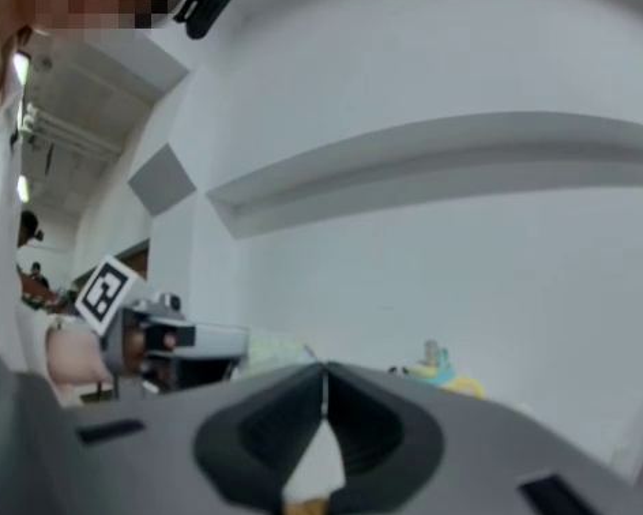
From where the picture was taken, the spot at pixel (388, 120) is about 43.5 cm away.
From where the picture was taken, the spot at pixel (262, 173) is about 60.3 cm away.
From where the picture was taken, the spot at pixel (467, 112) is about 36.1 cm away.
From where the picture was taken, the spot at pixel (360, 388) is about 7.8 cm away.
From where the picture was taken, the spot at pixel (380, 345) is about 52.3 cm away.
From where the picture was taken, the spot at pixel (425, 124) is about 41.4 cm away.
